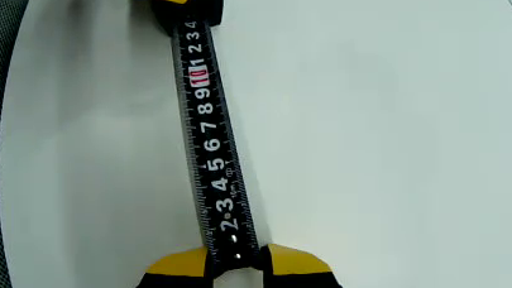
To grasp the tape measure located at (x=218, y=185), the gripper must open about 2.3 cm.
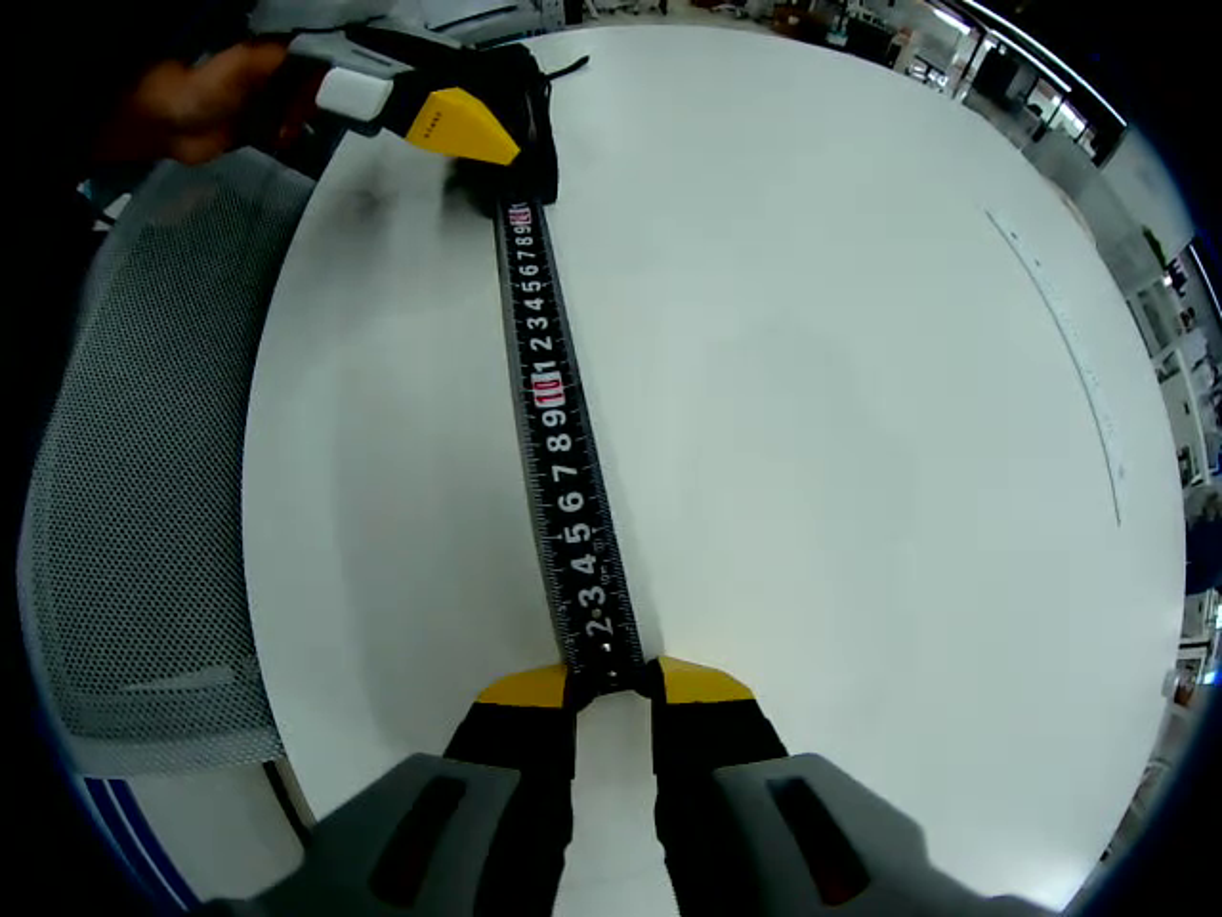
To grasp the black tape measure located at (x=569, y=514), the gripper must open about 2.3 cm.
